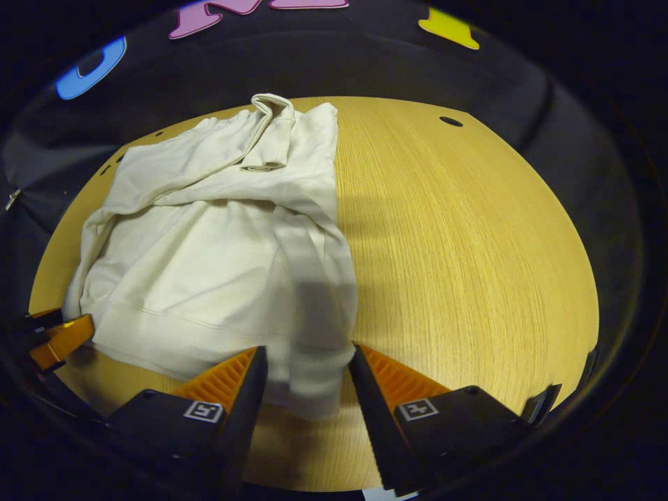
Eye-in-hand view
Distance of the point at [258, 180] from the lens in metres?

The point at [258, 180] sits about 0.226 m away.

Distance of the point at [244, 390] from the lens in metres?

The point at [244, 390] sits about 0.081 m away.

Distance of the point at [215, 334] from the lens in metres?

The point at [215, 334] sits about 0.144 m away.

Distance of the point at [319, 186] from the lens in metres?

The point at [319, 186] sits about 0.211 m away.

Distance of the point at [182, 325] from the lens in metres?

The point at [182, 325] sits about 0.144 m away.

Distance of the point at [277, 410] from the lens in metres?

The point at [277, 410] sits about 0.119 m away.

